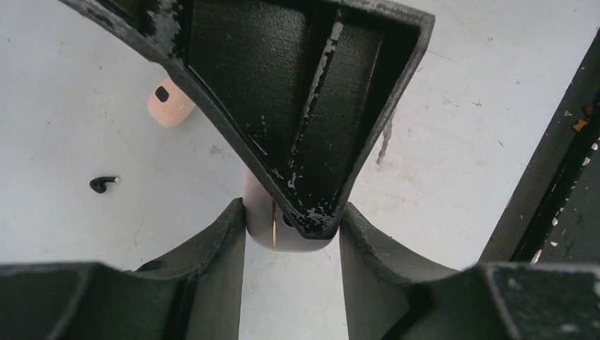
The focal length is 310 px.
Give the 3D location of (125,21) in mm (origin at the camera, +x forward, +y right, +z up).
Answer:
(63, -37, 31)

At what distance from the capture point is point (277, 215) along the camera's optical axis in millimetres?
130

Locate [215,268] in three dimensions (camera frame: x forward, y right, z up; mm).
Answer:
(79, -22, -25)

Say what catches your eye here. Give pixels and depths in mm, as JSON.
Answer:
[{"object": "black earbud", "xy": [104, 184], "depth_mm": 347}, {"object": "black rail", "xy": [555, 177], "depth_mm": 249}]

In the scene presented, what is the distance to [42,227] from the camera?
0.365 m

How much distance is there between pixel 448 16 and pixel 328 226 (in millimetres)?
262

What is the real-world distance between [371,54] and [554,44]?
0.268 meters

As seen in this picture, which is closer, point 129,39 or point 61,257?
point 129,39

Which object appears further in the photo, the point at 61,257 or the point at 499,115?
the point at 61,257

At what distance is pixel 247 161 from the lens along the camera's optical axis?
0.091 meters

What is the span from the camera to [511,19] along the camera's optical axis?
0.262 metres

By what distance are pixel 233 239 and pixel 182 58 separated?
0.061m

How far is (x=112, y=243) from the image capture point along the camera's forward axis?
340 millimetres

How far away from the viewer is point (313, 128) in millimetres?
90

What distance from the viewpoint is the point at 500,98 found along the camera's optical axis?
10.22 inches

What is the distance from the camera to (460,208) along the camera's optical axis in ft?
0.856

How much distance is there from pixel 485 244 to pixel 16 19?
60.9 cm

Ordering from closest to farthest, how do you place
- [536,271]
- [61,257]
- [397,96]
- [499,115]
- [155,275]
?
[536,271] → [155,275] → [397,96] → [499,115] → [61,257]
